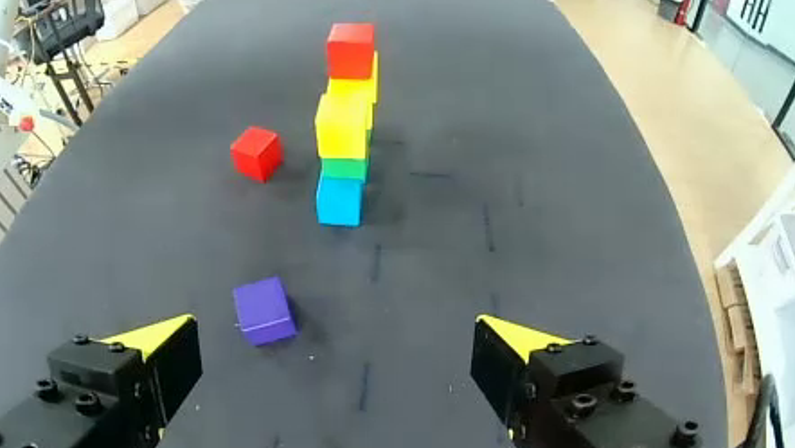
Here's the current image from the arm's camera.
> The purple cube near (259, 301) from the blue cube near (340, 193), distance? A rough figure will do. Reply in plain English.
4 in
> width check, the red cube near (256, 155) vs 3 in: is it wider
Answer yes or no.
No
> between the yellow cube near (344, 119) and the blue cube near (340, 193) which is further from camera
Reply in plain English.
The blue cube, I'd say.
> Please compare the red cube near (256, 155) and the purple cube near (259, 301) and say which is nearer to the camera. Reply in plain English.
The purple cube is closer to the camera.
